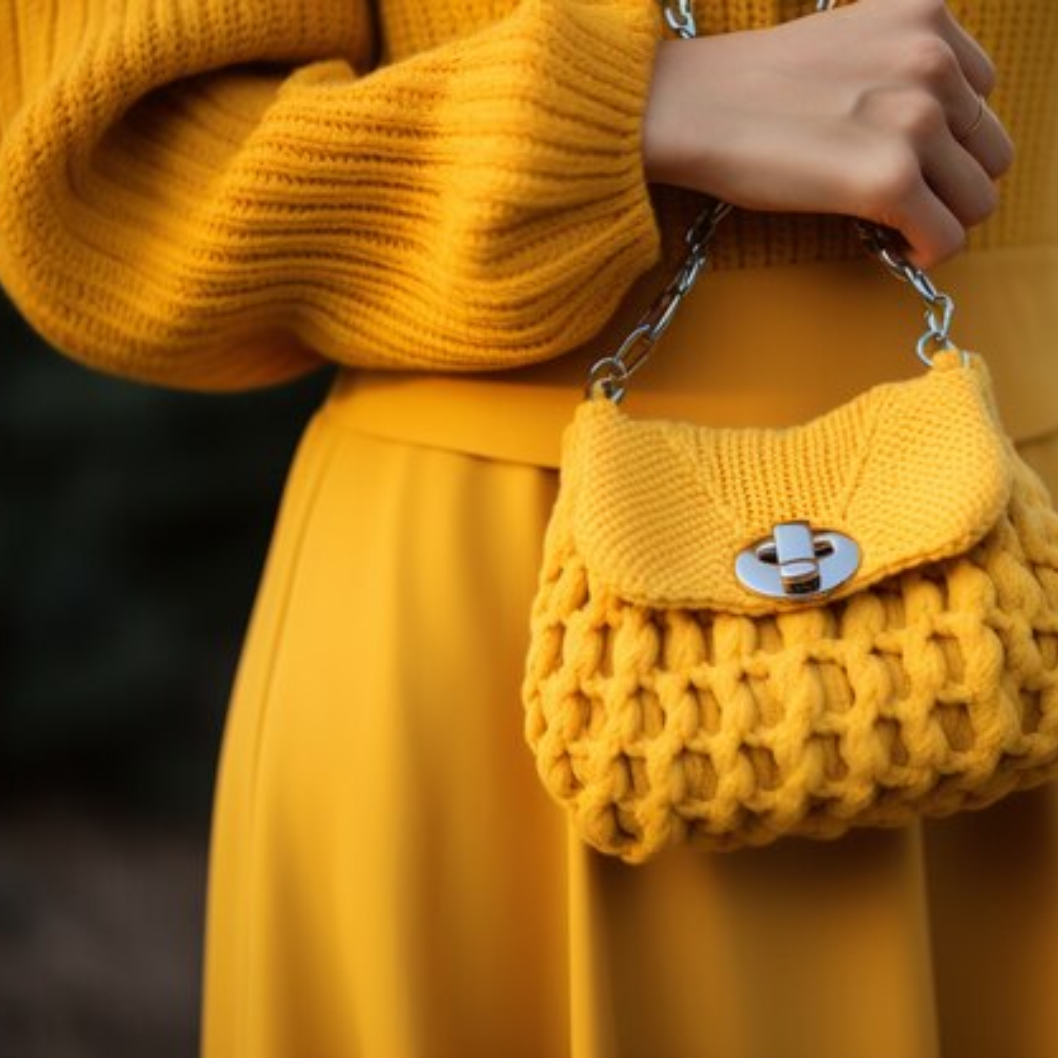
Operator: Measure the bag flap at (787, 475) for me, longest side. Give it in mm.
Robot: 168 mm.
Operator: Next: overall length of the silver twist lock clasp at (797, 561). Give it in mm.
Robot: 46 mm.
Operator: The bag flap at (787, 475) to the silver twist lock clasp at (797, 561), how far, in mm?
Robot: 54 mm.
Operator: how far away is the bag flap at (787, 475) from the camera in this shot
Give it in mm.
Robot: 1043 mm.
